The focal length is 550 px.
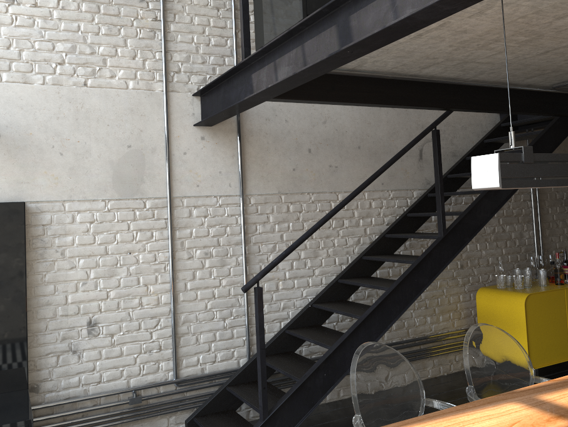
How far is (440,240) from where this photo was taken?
403cm

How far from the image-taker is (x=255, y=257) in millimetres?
4387

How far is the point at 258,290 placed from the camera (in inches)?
133

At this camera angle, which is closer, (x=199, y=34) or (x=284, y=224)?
(x=199, y=34)

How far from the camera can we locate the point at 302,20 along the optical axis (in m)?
2.61

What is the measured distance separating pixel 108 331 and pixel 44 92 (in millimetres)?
1674

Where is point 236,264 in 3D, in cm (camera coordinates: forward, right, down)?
(432, -36, 39)

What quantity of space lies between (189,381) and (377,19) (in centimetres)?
296

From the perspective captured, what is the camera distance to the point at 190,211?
417cm

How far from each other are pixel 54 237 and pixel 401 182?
2.95 m

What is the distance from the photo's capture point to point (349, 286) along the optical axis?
4.51 m

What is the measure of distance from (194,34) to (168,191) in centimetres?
123

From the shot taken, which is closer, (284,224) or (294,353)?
(294,353)

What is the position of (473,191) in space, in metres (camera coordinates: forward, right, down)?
(4.42, 1.52, -0.17)

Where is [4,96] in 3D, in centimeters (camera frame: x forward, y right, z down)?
(359, -183, -76)

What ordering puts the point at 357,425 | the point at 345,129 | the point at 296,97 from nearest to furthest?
1. the point at 357,425
2. the point at 296,97
3. the point at 345,129

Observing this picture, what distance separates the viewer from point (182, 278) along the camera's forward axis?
413cm

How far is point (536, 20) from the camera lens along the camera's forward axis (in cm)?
272

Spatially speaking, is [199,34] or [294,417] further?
[199,34]

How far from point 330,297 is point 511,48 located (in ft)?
7.43

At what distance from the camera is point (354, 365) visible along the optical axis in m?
2.56

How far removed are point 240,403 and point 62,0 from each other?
122 inches

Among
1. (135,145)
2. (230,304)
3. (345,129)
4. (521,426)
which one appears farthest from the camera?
(345,129)
